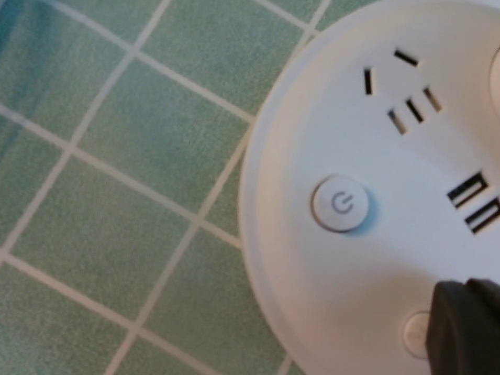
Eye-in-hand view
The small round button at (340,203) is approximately 0.015 m in width.
